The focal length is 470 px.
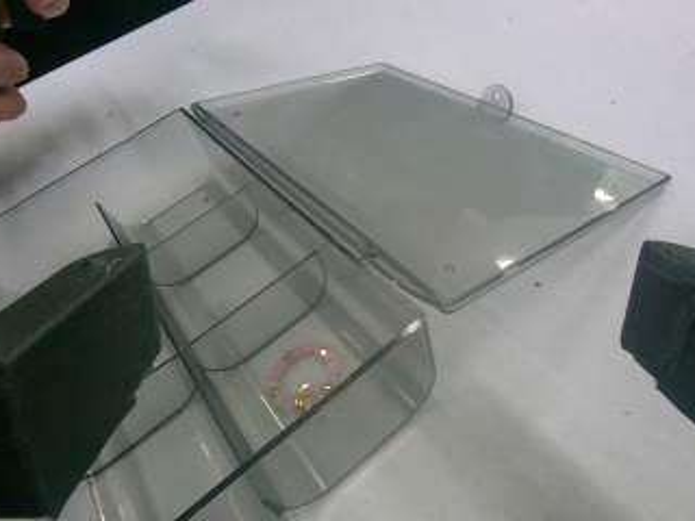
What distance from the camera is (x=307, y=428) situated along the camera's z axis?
115 millimetres

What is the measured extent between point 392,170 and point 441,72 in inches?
3.49

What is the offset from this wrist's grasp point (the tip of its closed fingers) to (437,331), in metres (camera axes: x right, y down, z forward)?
(0.022, 0.019, 0.056)

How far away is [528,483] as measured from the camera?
0.13 m

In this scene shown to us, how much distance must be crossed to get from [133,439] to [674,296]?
17.1 centimetres

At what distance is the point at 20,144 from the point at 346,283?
1.022 feet

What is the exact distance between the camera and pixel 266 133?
0.28 metres

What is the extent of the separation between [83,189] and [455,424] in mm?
195

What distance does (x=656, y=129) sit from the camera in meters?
0.20

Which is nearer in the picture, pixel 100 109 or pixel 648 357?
pixel 648 357

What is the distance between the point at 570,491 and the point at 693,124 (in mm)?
169

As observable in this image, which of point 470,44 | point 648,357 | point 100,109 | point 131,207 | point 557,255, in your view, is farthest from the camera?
point 100,109

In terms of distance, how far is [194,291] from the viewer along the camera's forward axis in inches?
8.28

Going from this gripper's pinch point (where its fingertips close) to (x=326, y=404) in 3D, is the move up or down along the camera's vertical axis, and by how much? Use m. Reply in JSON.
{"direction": "down", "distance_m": 0.028}

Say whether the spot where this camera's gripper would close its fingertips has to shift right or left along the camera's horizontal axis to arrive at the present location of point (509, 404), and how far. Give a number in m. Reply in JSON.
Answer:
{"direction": "right", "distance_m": 0.040}

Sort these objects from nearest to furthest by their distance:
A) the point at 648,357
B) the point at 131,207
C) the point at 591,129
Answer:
the point at 648,357
the point at 591,129
the point at 131,207

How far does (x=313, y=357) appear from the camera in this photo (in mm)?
174

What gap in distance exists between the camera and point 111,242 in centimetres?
24.6

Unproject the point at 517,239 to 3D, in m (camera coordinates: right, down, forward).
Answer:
(0.068, -0.008, 0.186)

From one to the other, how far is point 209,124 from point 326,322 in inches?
4.19

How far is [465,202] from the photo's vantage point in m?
0.20

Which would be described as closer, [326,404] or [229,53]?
[326,404]

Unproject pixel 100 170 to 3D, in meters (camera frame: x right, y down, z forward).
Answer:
(-0.117, -0.043, 0.224)

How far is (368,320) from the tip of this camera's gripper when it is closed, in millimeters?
68

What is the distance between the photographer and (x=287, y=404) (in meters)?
0.16

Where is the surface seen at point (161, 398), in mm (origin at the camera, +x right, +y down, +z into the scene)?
(-70, 52, 178)

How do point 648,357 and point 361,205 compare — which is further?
point 361,205
